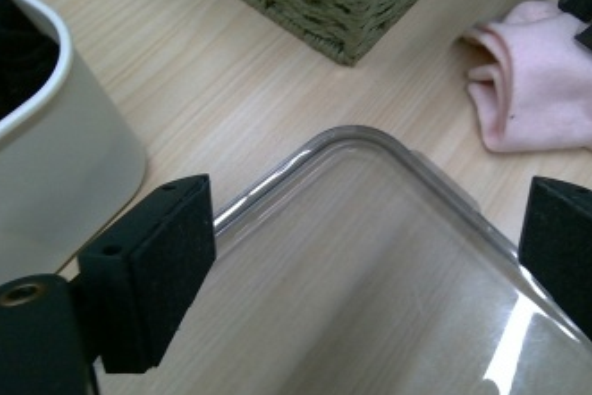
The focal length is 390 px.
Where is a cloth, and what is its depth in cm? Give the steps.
Position in the image: (560, 97)
Endpoints: (560, 148), (570, 14)
Size in pixels = sqrt((570 - 560)**2 + (148 - 14)**2) = 134 px
True size ~ 6.5 cm
Distance = focal length * true size / size in pixels = 390 * 6.5 / 134 = 18.9 cm
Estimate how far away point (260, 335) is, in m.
0.15
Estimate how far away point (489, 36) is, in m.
0.19
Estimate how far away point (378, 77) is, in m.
0.21
